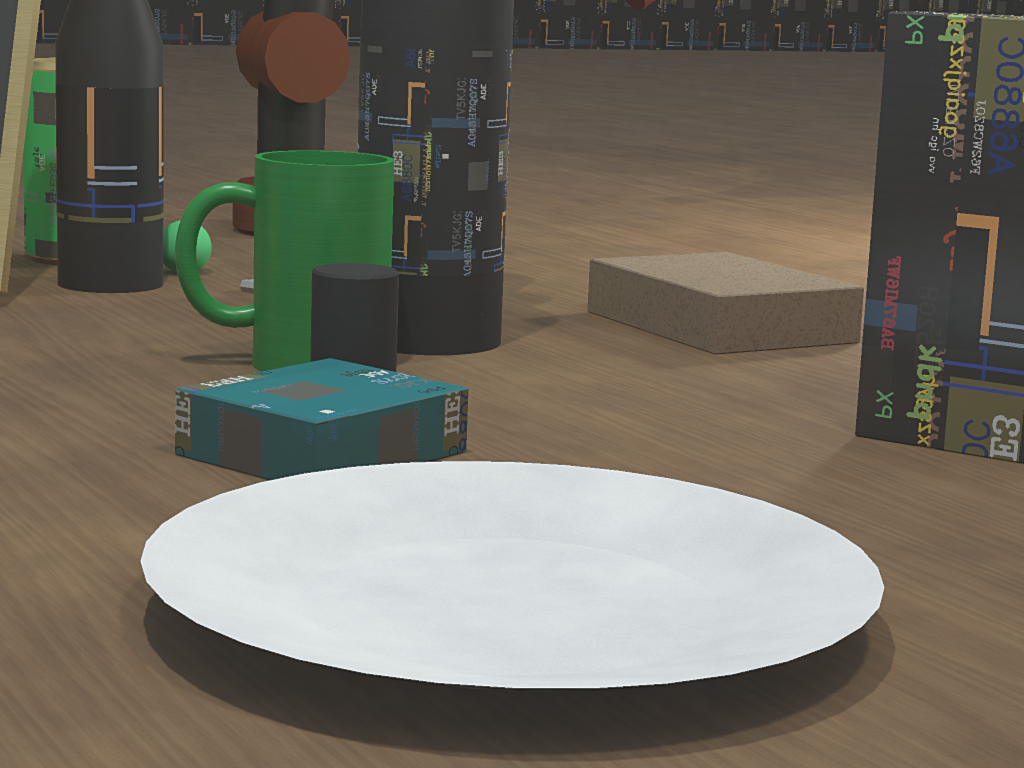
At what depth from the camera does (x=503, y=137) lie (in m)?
0.987

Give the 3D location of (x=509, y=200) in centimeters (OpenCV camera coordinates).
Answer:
(-0.2, -14.9, 160.6)

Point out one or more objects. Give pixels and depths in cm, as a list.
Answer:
- box (725, 302): 101.2 cm

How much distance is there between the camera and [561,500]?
0.691 m

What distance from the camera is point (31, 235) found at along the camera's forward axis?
120.9cm

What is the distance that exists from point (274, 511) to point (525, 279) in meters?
0.584

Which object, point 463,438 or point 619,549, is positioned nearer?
point 619,549

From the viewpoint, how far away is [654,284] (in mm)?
1060

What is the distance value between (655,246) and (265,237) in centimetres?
51.4

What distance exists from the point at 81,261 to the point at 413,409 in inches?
16.29

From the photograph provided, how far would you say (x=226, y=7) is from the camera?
3728mm

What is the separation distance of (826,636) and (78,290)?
67.8cm

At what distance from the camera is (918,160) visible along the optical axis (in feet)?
2.684

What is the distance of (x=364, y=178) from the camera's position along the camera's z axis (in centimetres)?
90.9

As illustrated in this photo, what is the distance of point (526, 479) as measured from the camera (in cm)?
70.3

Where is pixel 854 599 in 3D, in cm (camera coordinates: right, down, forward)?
(10.0, 6.3, 58.1)

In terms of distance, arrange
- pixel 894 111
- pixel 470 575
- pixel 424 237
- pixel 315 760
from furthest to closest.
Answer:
1. pixel 424 237
2. pixel 894 111
3. pixel 470 575
4. pixel 315 760

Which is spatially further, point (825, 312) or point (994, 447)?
point (825, 312)
